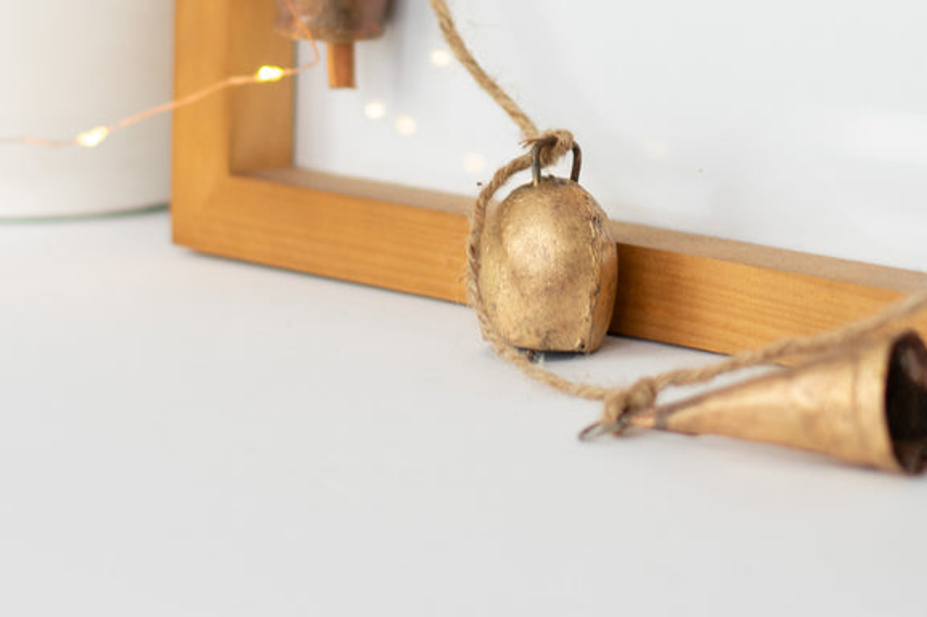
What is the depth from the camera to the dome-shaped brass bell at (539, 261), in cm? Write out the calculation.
Opposite edges: (540, 144), (539, 352)
Physical size parallel to the image plane ≈ 5.6 cm
Apparent size = √((540 - 539)² + (352 - 144)²) = 208 px
Focal length ≈ 2920 px
Distance from the camera = focal length · physical size / apparent size = 2920 · 5.6 / 208 = 78.6 cm
